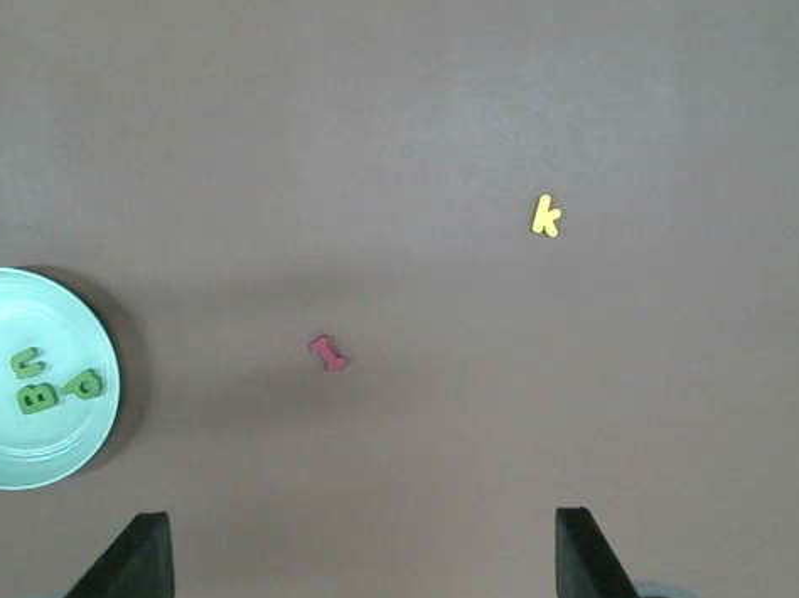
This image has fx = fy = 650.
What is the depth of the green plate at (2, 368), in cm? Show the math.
Real span ~ 19.7 cm
Opposite edges: (4, 268), (4, 487)
Apparent span = 487 - 268 = 219 px
Distance from the camera = focal length * real span / apparent span = 650 * 19.7 / 219 = 58.5 cm
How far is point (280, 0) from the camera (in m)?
0.550
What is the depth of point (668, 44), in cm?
55.7
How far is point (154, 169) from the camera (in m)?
0.566
